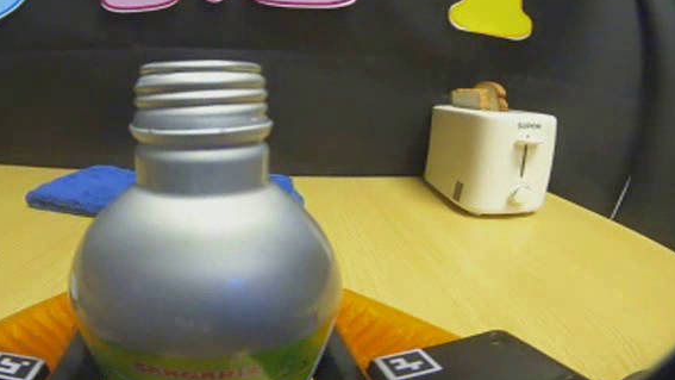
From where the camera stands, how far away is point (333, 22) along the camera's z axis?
49.5 centimetres

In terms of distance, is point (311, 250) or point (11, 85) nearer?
point (311, 250)

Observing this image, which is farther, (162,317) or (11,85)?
(11,85)

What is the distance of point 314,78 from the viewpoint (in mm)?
531

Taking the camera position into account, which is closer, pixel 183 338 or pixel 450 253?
pixel 183 338

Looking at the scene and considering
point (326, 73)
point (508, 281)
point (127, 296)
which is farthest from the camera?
point (326, 73)

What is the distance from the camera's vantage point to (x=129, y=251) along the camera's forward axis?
0.070m

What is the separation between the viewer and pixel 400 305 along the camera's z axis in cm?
28.3

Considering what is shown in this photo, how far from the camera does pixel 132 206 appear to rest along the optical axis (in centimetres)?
7.6

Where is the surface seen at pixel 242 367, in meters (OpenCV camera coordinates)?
(-0.018, 0.046, 0.076)

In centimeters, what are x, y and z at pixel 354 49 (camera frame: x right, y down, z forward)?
(3.5, -22.9, 52.3)

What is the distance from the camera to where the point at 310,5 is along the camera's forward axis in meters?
0.473

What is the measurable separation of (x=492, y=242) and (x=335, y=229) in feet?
0.607

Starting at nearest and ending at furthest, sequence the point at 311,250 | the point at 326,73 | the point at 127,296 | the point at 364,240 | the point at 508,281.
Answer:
the point at 127,296 < the point at 311,250 < the point at 508,281 < the point at 364,240 < the point at 326,73

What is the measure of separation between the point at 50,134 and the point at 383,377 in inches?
24.56

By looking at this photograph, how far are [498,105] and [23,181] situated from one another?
73.8cm

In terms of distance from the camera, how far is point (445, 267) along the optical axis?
1.138 feet

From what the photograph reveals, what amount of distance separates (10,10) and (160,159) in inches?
23.00

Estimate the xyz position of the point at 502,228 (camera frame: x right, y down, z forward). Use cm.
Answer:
(21.4, 5.8, 44.5)

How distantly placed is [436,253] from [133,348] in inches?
13.59

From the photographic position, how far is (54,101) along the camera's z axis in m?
0.443

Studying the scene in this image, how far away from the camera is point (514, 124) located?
425 millimetres

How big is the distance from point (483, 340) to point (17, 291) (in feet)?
1.015
